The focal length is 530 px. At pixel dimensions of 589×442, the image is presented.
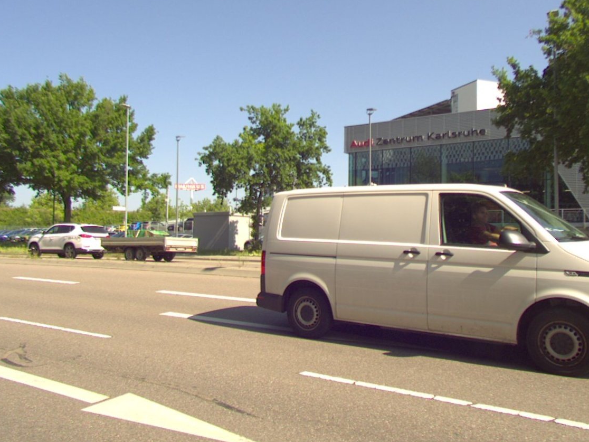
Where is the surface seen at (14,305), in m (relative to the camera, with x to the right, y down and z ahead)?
(-5.30, 1.56, 10.06)

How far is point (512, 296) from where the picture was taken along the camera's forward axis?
5.32m

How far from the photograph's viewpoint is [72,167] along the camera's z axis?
1558 inches

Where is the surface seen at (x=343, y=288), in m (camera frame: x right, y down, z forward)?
(0.60, 0.79, 6.38)

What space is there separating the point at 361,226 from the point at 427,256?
905 mm

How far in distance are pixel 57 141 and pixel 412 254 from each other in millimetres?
39216

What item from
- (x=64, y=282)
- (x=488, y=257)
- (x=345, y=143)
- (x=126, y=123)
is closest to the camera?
(x=488, y=257)

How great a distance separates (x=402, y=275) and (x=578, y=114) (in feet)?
63.8

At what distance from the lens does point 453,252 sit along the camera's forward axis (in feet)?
18.6

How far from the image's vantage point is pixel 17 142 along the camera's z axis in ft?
123

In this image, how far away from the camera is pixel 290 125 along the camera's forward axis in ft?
107

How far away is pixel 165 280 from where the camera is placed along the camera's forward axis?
1402 cm

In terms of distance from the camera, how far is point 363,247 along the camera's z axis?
6.27 metres

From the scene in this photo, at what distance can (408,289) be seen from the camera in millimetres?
5910

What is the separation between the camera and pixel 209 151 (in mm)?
30181

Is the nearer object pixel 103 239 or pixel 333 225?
pixel 333 225

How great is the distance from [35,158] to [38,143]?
1.85 metres

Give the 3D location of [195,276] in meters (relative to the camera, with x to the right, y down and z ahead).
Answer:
(-2.79, 1.53, 15.00)

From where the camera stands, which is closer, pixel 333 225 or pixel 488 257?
pixel 488 257

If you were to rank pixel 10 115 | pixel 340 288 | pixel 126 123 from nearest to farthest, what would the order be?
1. pixel 340 288
2. pixel 10 115
3. pixel 126 123

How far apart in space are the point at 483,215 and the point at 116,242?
20.7 metres

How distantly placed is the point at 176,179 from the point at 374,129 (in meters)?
19.2

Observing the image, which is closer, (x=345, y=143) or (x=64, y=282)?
(x=64, y=282)
